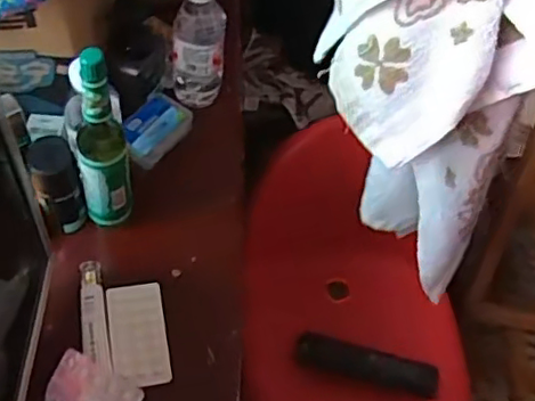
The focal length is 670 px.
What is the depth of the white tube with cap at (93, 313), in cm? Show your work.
Opposite edges: (92, 260), (102, 366)
Real span parallel to the image plane ~ 10.5 cm
Apparent span = sqrt((102 - 92)**2 + (366 - 260)**2) = 106 px
Depth = focal length * real span / apparent span = 670 * 10.5 / 106 = 66.4 cm
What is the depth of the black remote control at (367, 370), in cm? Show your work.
Opposite edges: (294, 346), (439, 387)
Real span parallel to the image plane ~ 21.7 cm
Apparent span = sqrt((439 - 294)**2 + (387 - 346)**2) = 151 px
Depth = focal length * real span / apparent span = 670 * 21.7 / 151 = 96.3 cm
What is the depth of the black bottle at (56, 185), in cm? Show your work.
Opposite edges: (42, 136), (73, 233)
Real span parallel to the image plane ~ 10.5 cm
Apparent span = sqrt((73 - 42)**2 + (233 - 136)**2) = 102 px
Depth = focal length * real span / apparent span = 670 * 10.5 / 102 = 69.0 cm
